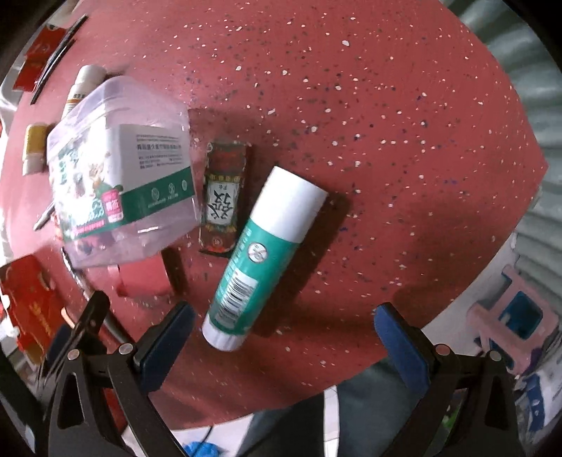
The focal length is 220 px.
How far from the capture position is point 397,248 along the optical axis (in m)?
0.155

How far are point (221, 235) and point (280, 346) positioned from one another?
0.117 m

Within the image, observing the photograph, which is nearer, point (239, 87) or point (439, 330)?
point (239, 87)

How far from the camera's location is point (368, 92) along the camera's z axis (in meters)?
0.125

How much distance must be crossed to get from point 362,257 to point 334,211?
0.042 m

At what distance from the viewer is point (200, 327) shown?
187 mm

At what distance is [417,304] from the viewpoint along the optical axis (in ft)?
0.547

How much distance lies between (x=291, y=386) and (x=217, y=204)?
205 mm

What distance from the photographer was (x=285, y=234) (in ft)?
0.407

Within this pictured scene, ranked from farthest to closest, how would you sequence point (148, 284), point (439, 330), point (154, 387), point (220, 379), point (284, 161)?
point (439, 330) > point (220, 379) > point (148, 284) > point (284, 161) > point (154, 387)

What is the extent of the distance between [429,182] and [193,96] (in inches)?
7.81

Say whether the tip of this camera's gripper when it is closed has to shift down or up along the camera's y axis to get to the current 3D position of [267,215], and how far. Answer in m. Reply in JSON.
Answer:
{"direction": "up", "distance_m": 0.051}

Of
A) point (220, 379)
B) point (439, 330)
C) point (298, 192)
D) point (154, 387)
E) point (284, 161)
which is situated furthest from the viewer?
point (439, 330)

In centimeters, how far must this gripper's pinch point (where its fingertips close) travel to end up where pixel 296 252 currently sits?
4.2

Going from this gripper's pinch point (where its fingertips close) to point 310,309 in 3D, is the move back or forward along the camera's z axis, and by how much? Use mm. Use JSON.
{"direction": "forward", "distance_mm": 44}

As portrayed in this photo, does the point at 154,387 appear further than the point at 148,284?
No

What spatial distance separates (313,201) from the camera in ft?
0.396

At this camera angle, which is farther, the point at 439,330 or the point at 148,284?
the point at 439,330

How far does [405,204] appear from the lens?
5.71 inches

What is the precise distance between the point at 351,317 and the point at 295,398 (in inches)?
5.41

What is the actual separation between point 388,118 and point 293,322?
0.182 meters

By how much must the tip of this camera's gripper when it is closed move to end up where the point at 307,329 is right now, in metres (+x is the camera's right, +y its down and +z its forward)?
(0.020, 0.042, 0.050)

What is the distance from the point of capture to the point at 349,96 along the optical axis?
0.127 metres

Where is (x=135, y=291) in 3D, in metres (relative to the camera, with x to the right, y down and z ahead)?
(-0.141, 0.048, 0.168)

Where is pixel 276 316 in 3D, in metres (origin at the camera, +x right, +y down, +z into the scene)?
(-0.006, 0.065, 0.177)

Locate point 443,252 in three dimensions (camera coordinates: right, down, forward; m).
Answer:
(0.140, 0.011, 0.152)

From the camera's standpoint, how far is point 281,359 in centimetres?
19.2
